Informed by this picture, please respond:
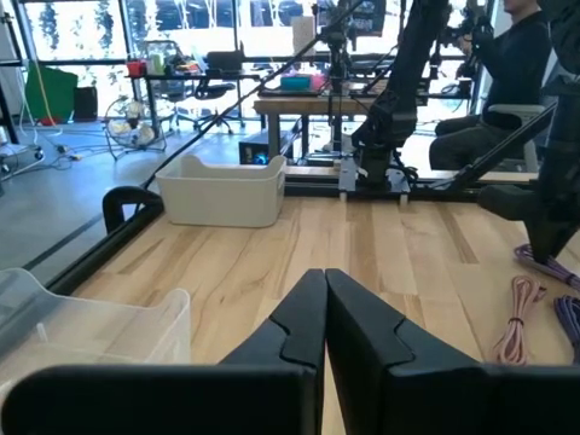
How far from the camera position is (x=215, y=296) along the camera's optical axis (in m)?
0.456

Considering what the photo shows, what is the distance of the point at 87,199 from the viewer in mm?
2932

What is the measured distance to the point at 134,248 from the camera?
0.568 metres

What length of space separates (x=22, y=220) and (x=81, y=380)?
10.291 feet

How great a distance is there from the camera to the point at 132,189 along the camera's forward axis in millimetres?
652

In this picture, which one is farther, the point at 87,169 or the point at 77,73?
the point at 77,73

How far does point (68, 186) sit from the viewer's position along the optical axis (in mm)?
3222

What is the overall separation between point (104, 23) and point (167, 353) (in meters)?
4.445

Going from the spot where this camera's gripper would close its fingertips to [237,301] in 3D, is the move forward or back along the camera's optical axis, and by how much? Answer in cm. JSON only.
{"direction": "forward", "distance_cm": 33.9}

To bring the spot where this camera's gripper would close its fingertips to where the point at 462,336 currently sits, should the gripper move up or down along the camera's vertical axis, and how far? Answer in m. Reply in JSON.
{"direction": "down", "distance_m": 0.098}

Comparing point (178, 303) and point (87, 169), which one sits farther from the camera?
point (87, 169)

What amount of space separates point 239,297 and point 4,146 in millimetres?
4044

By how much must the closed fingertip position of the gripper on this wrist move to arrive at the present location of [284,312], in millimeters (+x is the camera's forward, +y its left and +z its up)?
(-32, 11, 1)

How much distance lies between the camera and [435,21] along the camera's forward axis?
58.1 cm

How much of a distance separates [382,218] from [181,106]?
368.7 cm

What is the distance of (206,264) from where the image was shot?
0.522m

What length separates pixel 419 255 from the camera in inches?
20.91

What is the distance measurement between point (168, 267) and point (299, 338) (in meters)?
0.482

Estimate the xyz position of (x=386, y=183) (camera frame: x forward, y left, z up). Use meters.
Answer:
(0.718, -0.176, 0.063)

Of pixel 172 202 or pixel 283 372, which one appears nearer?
pixel 283 372

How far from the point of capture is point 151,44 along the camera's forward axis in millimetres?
3594

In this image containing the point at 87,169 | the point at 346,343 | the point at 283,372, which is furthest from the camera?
the point at 87,169

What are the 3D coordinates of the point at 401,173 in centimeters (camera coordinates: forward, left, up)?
(73.6, -21.0, 8.3)

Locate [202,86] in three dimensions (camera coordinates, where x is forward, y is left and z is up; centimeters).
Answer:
(360.9, 80.7, 120.6)

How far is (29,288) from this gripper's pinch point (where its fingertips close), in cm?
35.4

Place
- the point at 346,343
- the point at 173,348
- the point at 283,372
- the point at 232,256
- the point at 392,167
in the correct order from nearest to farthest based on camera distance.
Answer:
the point at 283,372 → the point at 346,343 → the point at 173,348 → the point at 232,256 → the point at 392,167

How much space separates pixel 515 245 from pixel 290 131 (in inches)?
92.01
